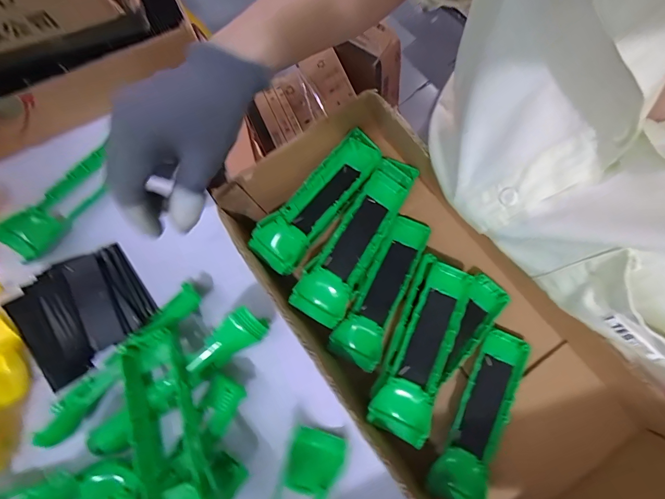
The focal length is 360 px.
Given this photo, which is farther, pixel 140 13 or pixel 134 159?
pixel 140 13

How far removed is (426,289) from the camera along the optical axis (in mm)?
353

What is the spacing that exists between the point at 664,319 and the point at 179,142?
0.311 m

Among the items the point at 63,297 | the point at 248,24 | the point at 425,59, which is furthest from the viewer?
the point at 425,59

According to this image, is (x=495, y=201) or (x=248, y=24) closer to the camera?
(x=495, y=201)

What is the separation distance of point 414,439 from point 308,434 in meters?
0.092

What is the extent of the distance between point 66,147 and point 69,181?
0.246 feet

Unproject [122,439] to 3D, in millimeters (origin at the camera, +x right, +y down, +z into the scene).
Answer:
(-168, 153, 301)

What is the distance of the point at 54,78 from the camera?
1.165 ft

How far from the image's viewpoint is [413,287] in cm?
36.0

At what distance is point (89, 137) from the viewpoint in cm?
43.6

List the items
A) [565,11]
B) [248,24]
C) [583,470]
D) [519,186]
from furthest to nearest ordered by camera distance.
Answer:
[583,470], [248,24], [519,186], [565,11]

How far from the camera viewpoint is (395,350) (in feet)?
1.136

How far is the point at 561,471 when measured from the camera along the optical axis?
319 millimetres

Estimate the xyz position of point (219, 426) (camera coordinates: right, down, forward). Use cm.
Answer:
(-9.2, 14.7, 30.4)

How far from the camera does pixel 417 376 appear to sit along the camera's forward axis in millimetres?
334

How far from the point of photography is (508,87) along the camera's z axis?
209mm

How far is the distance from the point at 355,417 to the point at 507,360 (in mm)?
166

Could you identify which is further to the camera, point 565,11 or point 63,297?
point 63,297

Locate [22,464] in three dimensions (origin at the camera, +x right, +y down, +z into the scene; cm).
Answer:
(-26.6, 18.5, 32.7)

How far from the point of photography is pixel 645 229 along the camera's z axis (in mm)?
161

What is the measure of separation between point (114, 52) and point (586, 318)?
18.43 inches

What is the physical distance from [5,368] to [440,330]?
397 millimetres
